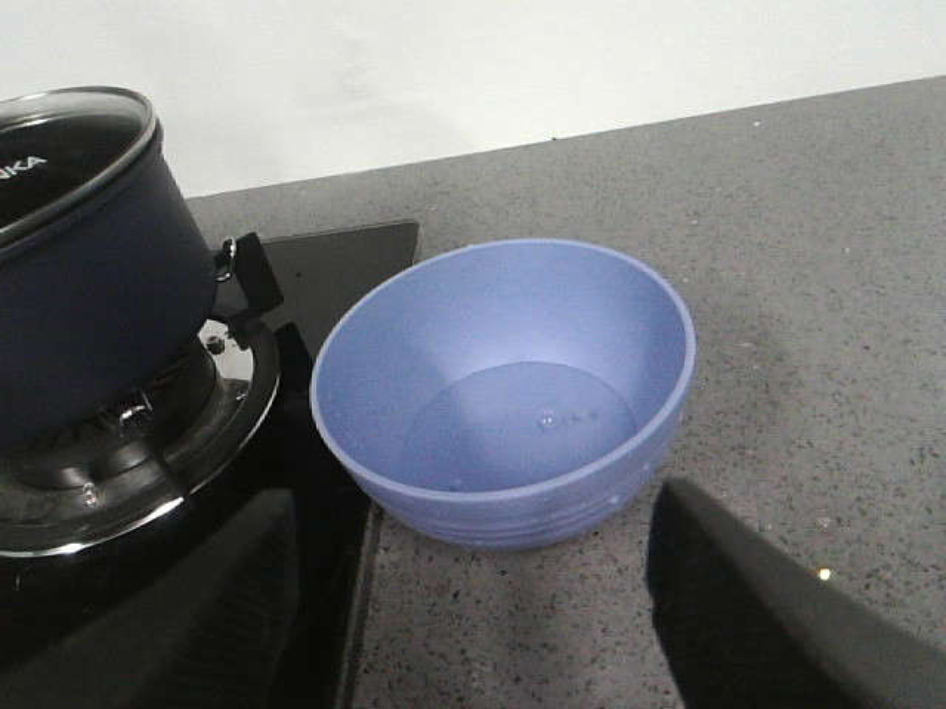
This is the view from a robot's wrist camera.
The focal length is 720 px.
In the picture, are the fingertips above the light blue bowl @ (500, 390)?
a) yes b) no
b
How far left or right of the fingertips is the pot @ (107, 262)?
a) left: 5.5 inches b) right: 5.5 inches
a
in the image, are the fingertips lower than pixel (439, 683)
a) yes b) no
b
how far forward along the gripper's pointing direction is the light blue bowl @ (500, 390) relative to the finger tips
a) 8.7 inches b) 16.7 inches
a
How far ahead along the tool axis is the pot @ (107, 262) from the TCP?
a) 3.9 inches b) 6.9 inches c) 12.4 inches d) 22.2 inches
b
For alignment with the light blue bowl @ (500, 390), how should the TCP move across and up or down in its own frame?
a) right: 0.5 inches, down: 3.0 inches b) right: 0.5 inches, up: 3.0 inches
a
